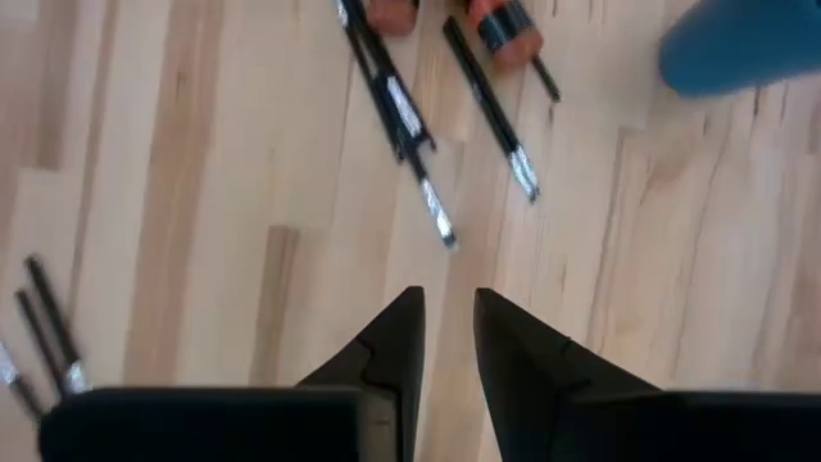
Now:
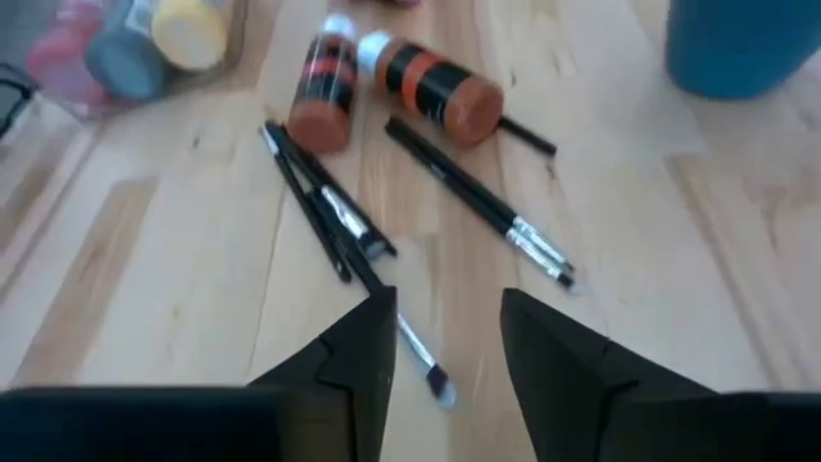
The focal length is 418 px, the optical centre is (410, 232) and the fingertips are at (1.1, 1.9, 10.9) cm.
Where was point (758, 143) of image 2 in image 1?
[672, 133]
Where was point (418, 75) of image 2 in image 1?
[488, 7]
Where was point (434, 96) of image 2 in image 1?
[493, 33]
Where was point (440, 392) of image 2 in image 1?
[450, 245]
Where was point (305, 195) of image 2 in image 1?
[372, 77]
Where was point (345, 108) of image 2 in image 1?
[417, 2]
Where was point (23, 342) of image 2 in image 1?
[143, 145]
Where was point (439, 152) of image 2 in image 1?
[481, 70]
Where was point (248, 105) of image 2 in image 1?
out of view
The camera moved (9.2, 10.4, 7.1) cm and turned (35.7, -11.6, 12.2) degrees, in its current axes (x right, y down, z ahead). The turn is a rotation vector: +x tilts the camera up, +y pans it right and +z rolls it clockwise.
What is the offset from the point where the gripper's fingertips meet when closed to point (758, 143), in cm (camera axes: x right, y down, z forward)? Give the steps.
Match in image 1: (672, 133)
Lens distortion: small
Corrected for the turn = (672, 133) rotated by (-35.7, 11.6, -12.2) degrees = (809, 332)
Parallax in y = 332 - 143 = 189 px
Pixels from centre = 332 - 232 = 100 px
Depth = (focal length * move down - pixels from centre * move ahead) / parallax = (418 * 10.4 - 100 * 7.1) / 189 = (4347.2 - 710) / 189 = 3637.2 / 189 = 19.2 cm
Right of the camera ~ 16.2 cm
Down from the camera ~ -4.2 cm
From the fingertips = (right, down, depth) - fingertips = (16.2, -4.2, 19.2) - (1.1, 1.9, 10.9) = (15.1, -6.1, 8.3) cm
Between the fingers? no
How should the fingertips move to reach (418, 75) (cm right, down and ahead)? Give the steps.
Match in image 1: (488, 7)
Lens distortion: small
Corrected for the turn = (488, 7) rotated by (-35.7, 11.6, -12.2) degrees = (546, 263)
Parallax in y = 263 - 75 = 188 px
Pixels from centre = 263 - 232 = 31 px
Depth = (focal length * move down - pixels from centre * move ahead) / parallax = (418 * 10.4 - 31 * 7.1) / 188 = (4347.2 - 220.1) / 188 = 4127.1 / 188 = 22.0 cm
Right of the camera = (x - centre x) * depth / focal length = (418 - 410) * 22.0 / 418 = 0.4 cm
Down from the camera = (y - centre y) * depth / focal length = (75 - 232) * 22.0 / 418 = -8.3 cm
From the fingertips = (right, down, depth) - fingertips = (0.4, -8.3, 22.0) - (1.1, 1.9, 10.9) = (-0.7, -10.2, 11.1) cm
Between the fingers? no
